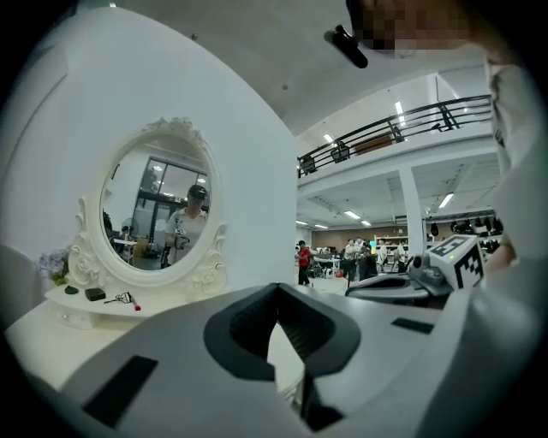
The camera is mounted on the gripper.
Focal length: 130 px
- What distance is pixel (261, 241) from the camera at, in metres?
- 0.643 m.
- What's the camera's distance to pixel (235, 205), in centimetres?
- 54.7 cm.
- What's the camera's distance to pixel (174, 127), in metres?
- 0.323 m.
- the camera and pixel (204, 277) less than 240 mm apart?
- Nope.
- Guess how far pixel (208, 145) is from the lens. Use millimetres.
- 431 mm.
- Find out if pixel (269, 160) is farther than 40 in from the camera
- Nope.
